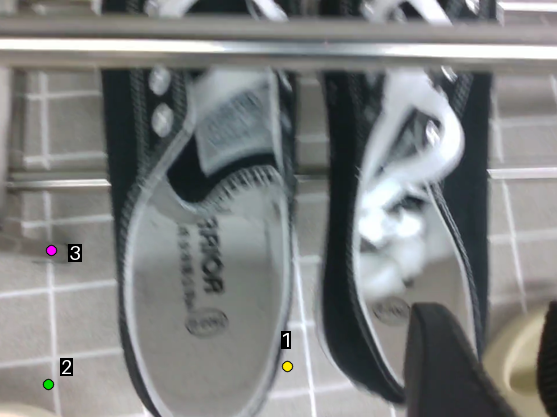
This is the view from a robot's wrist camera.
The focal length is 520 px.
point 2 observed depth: 298 mm
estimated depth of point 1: 314 mm
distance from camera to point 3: 293 mm
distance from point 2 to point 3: 76 mm
